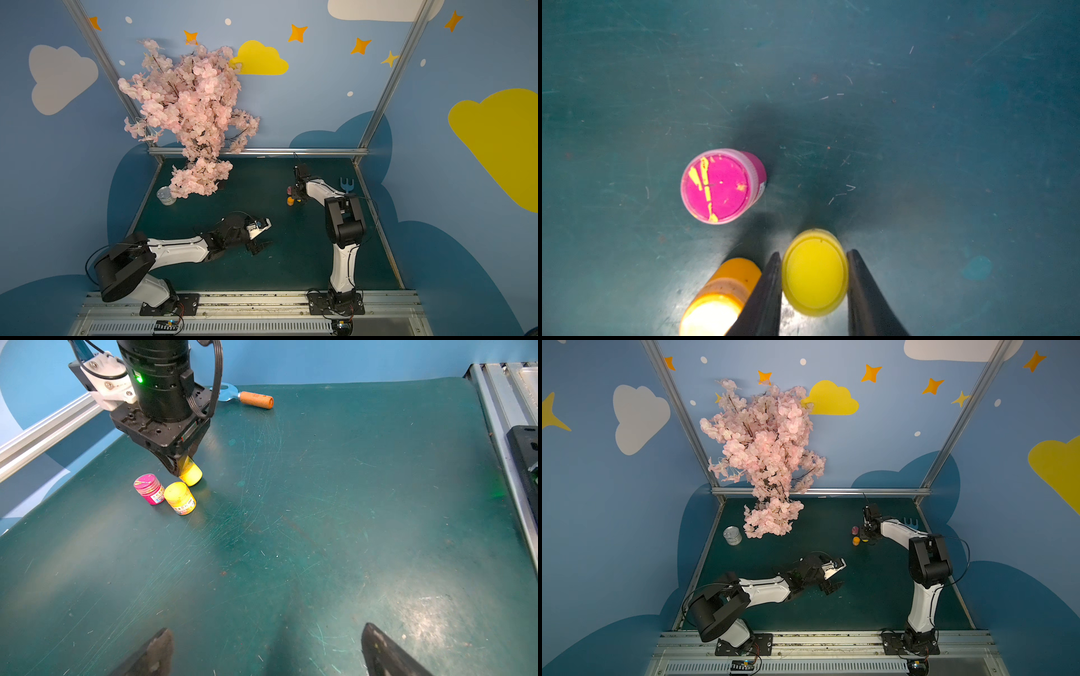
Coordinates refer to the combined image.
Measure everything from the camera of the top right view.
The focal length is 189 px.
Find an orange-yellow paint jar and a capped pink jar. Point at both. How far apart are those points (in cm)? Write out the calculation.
Orange-yellow paint jar: at (723, 290), depth ≈ 9.3 cm
Capped pink jar: at (719, 186), depth ≈ 8.9 cm
Difference in the image plane ≈ 4.8 cm
Depth difference = 9.3 − 8.9 = 0.4 cm
Distance = √(difference in the image plane² + depth difference²) = √(4.8² + 0.4²) = 4.8 cm
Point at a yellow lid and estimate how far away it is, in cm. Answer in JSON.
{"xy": [813, 272], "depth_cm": 8.8}
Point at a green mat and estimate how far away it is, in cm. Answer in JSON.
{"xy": [920, 116], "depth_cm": 13.0}
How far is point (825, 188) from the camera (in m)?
0.126
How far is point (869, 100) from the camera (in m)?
0.129
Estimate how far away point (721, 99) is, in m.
0.125
